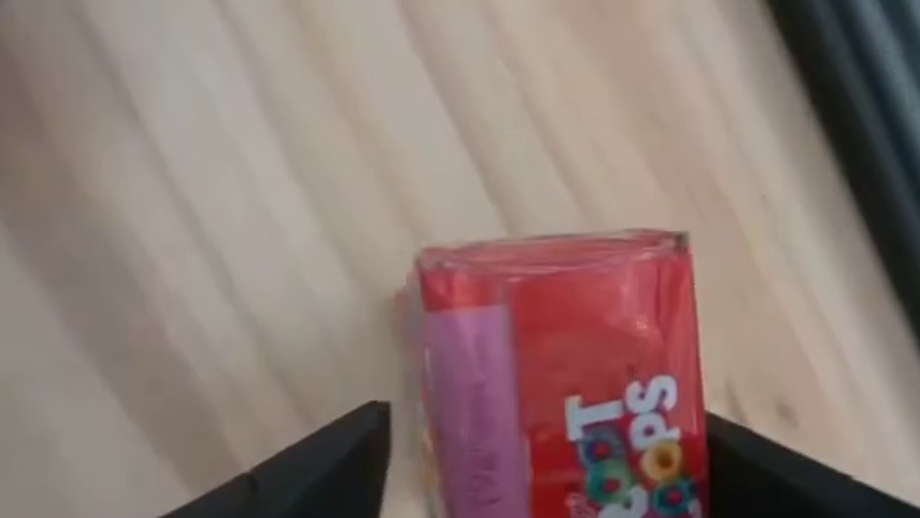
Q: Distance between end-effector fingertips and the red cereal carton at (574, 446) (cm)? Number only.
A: 2.1
